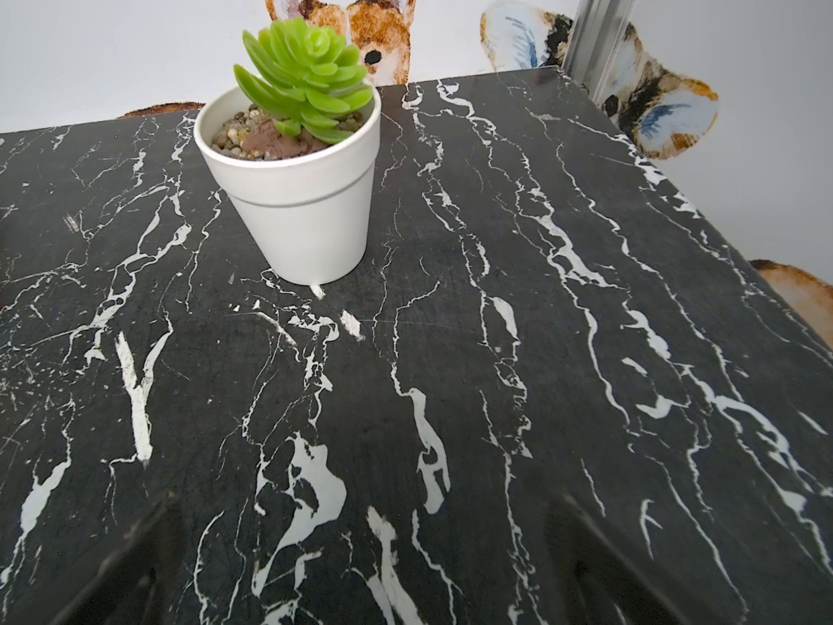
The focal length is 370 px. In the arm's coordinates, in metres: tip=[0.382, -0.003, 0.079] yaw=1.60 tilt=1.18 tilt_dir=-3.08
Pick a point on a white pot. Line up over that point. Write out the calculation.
White pot: pixel (301, 200)
Spot straight below the gripper: (380, 555)
Error right in the picture ≈ -0.033 m
Error up in the picture ≈ 0.120 m
Picture right, in the arm's axes = (cos(yaw), sin(yaw)) = (cos(1.60), sin(1.60)) = (-0.029, 1.000)
Picture up, in the arm's axes = (-sin(yaw), cos(yaw)) = (-1.000, -0.029)
Move = error right × picture right + error up × picture up = -0.033 × (-0.029, 1.000) + 0.120 × (-1.000, -0.029) = (-0.119, -0.036) m
Goal = tip + move = (0.382, -0.003) + (-0.119, -0.036) = (0.263, -0.039) m
Length of the move = √((-0.119)² + (-0.036)²) = 0.124 m
Lined up already (within 0.02 m)? 0.124 ≥ 0.02, so no
